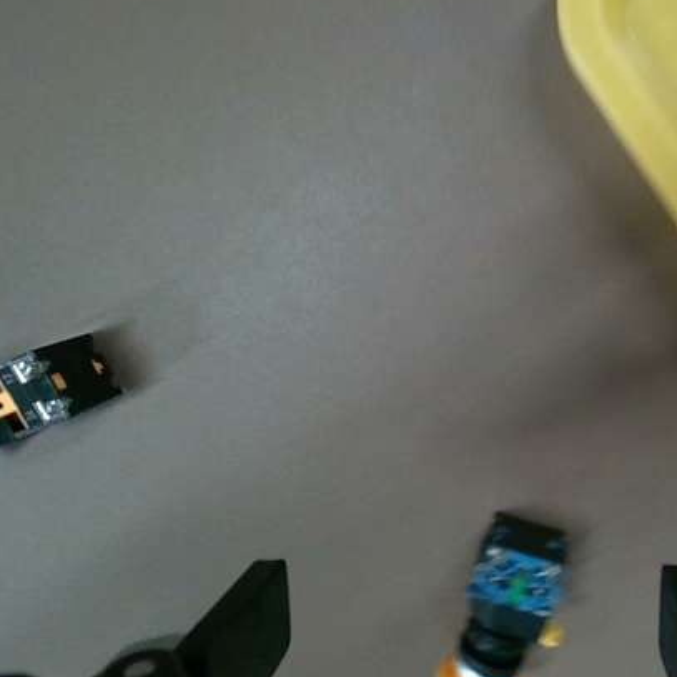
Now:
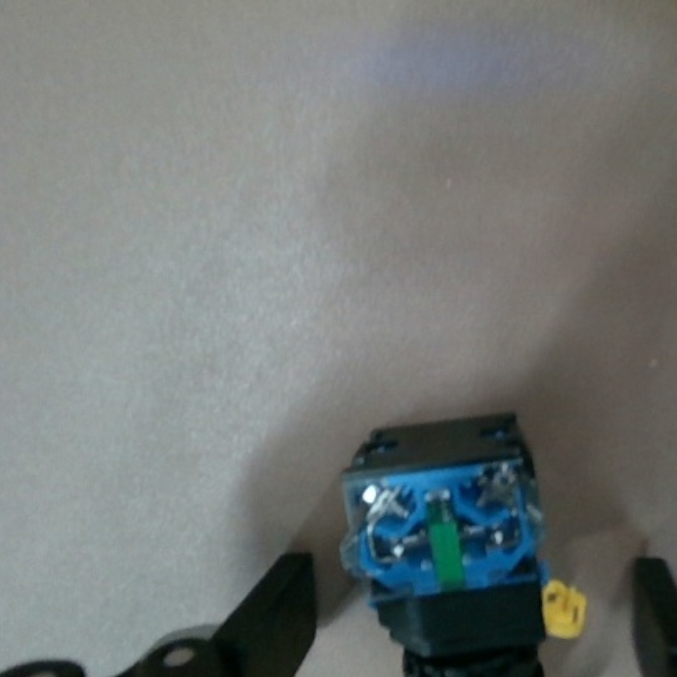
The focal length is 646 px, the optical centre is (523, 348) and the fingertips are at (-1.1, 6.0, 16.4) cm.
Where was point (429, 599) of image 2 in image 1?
[498, 605]
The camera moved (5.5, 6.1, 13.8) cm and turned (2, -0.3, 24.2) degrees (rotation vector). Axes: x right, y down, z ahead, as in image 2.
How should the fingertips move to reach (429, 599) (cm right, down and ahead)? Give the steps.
Same point in image 1: (498, 605)
Lens distortion: small
With the camera's turn undone = (498, 605) rotated by (-2, 0.3, -24.2) degrees = (615, 618)
Disparity in x = 615 − 429 = 186 px
Pixels from centre = 615 − 523 = 92 px
Depth = (focal length × move right − pixels from centre × move ahead) / disparity = (646 × 5.5 − 92 × 13.8) / 186 = (3553 − 1269.6) / 186 = 2283.4 / 186 = 12.3 cm
Right of the camera = (x − centre x) × depth / focal length = (429 − 523) × 12.3 / 646 = -1.8 cm
Down from the camera = (y − centre y) × depth / focal length = (599 − 348) × 12.3 / 646 = 4.8 cm
From the fingertips = (right, down, depth) − fingertips = (-1.8, 4.8, 12.3) − (-1.1, 6.0, 16.4) = (-0.7, -1.2, -4.1) cm
Would closing now pinch that exact spot? maybe
